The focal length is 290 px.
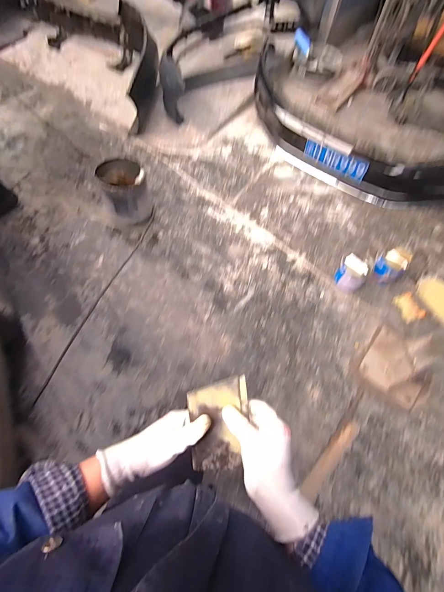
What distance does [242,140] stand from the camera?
7.690ft

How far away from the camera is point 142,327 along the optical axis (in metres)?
1.58

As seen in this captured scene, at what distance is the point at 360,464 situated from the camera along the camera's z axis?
1.36m

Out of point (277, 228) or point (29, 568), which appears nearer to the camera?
point (29, 568)

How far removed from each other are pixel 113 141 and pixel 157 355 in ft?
5.91

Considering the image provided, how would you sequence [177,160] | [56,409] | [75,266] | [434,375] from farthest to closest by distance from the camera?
[177,160] → [75,266] → [434,375] → [56,409]

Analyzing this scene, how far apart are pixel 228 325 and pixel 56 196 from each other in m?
1.52

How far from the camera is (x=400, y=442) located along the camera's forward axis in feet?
4.67

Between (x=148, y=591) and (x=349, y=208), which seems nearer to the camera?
(x=148, y=591)

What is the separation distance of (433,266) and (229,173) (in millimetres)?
1519

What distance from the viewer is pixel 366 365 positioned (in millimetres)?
1540

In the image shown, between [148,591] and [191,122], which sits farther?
[191,122]

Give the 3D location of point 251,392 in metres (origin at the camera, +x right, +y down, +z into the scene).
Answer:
(0.153, 0.494, 1.484)

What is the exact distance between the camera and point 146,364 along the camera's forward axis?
147.9cm

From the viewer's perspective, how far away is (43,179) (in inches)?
82.72

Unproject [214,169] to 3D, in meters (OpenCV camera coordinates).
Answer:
(-0.057, -0.951, 2.187)

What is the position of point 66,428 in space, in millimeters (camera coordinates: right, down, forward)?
(-711, 605, 1328)

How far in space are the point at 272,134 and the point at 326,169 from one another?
1.987 feet

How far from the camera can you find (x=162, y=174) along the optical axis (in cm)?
216.0

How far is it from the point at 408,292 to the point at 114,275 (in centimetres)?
177.4

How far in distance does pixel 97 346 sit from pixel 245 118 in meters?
2.14

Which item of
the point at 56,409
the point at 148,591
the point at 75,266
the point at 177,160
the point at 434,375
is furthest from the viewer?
the point at 177,160

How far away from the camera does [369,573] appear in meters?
0.32
